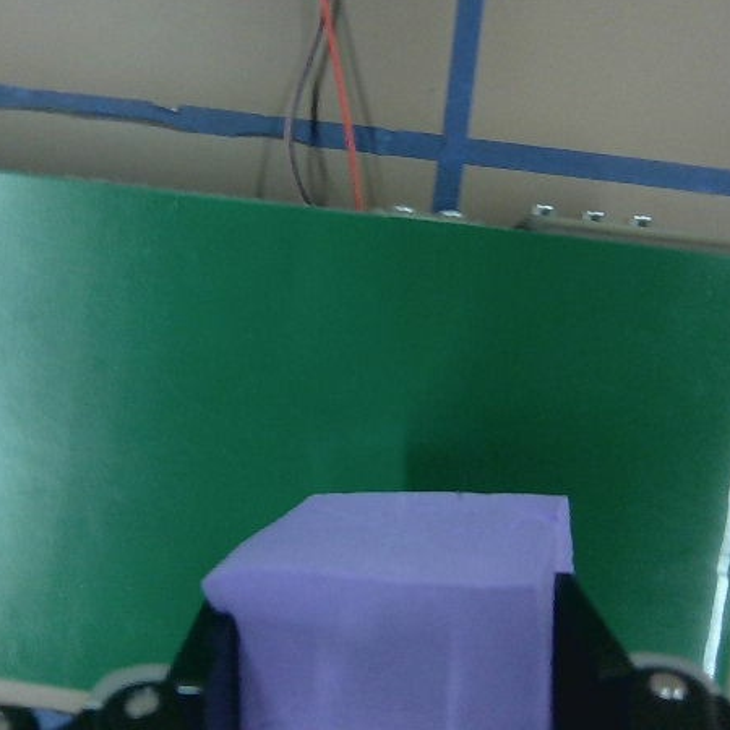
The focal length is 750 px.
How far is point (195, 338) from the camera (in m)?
0.220
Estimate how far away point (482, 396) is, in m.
0.217
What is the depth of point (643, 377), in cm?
21.5
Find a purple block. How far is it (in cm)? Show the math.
Location: (391, 609)
Edges: (221, 611), (552, 611)
Apparent span = 552 - 221 = 331 px
Physical span ~ 5.8 cm
Distance = focal length * physical span / apparent span = 750 * 5.8 / 331 = 13.1 cm
